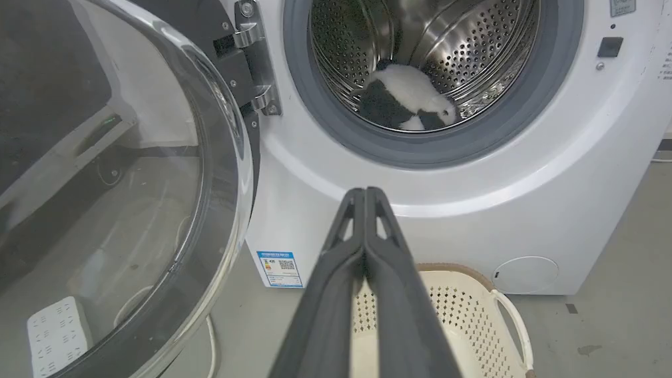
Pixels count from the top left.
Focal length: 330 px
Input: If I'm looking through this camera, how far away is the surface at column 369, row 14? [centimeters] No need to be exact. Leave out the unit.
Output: 68
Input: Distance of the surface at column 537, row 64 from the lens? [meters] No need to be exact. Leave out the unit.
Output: 0.37
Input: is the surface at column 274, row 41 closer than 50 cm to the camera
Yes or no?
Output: yes
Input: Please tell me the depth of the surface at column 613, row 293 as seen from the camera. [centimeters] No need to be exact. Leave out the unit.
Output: 59
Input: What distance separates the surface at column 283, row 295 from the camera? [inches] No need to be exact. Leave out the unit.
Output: 28
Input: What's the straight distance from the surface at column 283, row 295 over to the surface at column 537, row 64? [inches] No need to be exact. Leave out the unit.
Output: 24
